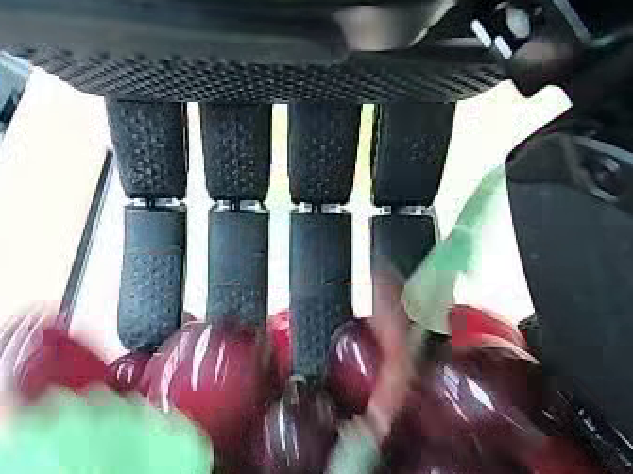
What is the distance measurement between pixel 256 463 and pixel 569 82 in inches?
2.86

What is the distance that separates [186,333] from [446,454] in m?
0.05

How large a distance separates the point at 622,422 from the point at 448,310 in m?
0.04

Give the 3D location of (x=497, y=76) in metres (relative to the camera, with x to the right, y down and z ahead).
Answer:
(0.024, -0.021, 0.081)

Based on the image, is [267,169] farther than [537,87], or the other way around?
[267,169]

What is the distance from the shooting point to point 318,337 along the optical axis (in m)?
0.11

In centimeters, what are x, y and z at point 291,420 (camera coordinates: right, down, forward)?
(-0.4, 3.2, 9.8)

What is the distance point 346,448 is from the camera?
97 millimetres

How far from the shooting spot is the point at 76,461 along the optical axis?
0.07m

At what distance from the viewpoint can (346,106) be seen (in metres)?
0.10

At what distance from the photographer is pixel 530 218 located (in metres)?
0.08

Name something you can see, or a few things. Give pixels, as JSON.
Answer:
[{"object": "red grapes", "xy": [392, 461]}]

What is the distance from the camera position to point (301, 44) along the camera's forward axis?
0.212 feet

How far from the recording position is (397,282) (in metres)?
0.11

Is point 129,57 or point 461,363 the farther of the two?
point 461,363

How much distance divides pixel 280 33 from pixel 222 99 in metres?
0.04

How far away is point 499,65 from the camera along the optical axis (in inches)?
2.90
